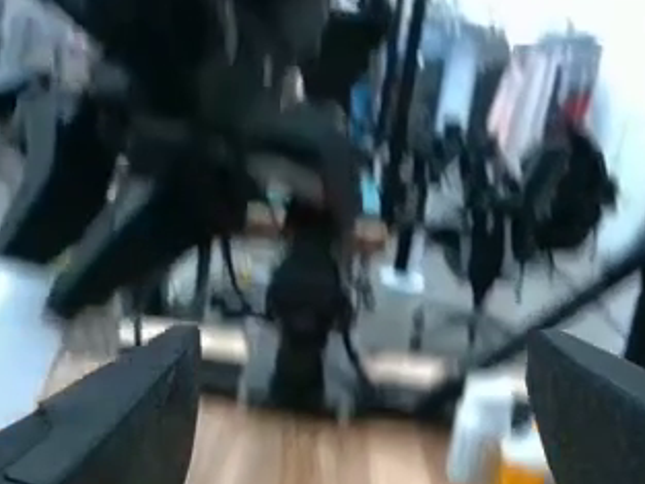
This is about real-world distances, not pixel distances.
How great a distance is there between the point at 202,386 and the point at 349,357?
0.546 ft

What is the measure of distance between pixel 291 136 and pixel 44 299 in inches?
4.44

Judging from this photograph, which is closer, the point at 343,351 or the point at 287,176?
the point at 287,176

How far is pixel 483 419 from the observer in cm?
61.4

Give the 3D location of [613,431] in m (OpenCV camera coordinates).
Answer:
(0.036, 0.024, 0.083)

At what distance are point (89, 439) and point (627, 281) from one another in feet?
2.381

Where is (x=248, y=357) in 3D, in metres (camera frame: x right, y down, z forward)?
(-0.087, 0.136, 0.787)

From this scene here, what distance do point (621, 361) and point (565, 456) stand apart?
0.051 ft

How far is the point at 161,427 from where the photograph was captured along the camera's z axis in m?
0.084

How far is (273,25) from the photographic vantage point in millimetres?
253

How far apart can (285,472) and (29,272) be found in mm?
426

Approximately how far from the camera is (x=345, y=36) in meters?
0.284

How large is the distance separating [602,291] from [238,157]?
0.549 metres

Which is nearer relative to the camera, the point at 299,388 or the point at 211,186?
the point at 211,186

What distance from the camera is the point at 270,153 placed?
0.274 m

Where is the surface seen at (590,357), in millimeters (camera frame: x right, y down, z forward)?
(37, 16, 92)

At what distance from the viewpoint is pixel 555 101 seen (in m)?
4.712

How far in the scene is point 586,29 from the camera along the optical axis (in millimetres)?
4770

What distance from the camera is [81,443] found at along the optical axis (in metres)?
0.066

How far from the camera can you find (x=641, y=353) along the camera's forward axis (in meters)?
0.718
